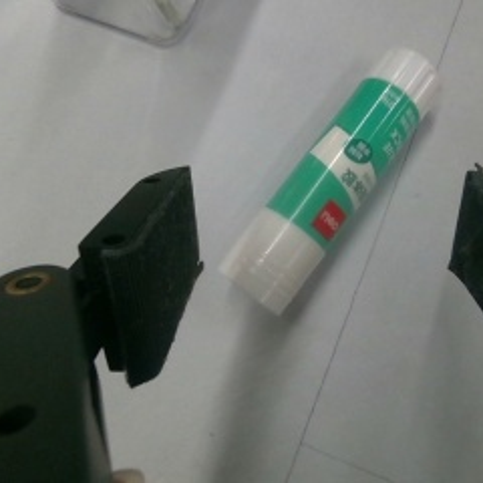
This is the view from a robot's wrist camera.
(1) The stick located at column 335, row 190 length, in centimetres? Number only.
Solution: 9.6
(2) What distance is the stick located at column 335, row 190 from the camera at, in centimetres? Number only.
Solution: 13.7
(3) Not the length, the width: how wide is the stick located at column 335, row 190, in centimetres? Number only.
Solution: 2.4
